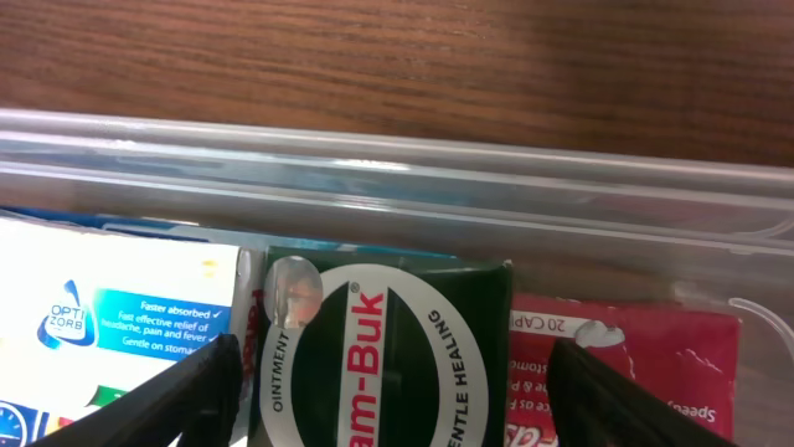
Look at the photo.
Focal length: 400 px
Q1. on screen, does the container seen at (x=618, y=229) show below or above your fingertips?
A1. above

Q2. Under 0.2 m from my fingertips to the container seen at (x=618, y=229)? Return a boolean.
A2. true

